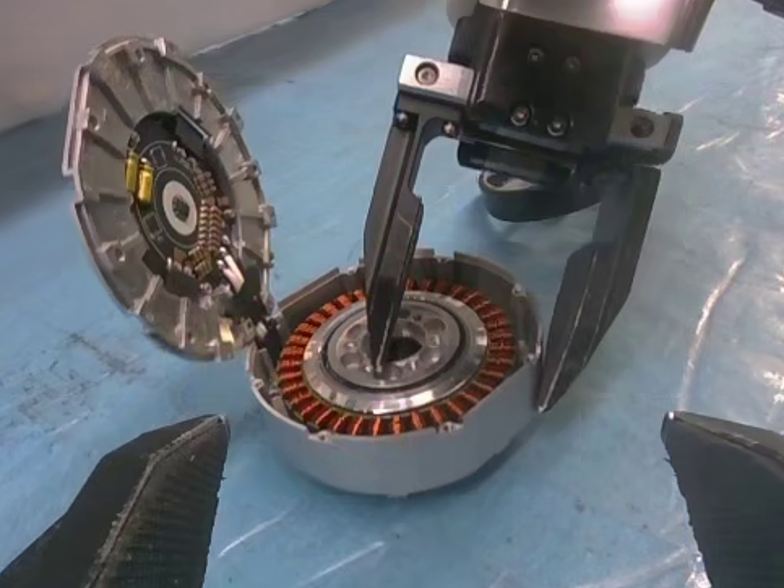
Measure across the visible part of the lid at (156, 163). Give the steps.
True size ≈ 9.0 cm
Endpoints: (114, 39), (224, 357)
Size in the image = √((224 − 114)² + (357 − 39)²) = 336 px
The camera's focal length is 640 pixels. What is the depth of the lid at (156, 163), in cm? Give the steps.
Depth = focal length × true size / size in the image = 640 × 9.0 / 336 = 17.1 cm
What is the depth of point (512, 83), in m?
0.17
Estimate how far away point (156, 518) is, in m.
0.08
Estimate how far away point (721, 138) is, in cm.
32.2
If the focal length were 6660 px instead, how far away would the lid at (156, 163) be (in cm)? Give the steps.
Depth = focal length × true size / size in the image = 6660 × 9.0 / 336 = 178.4 cm
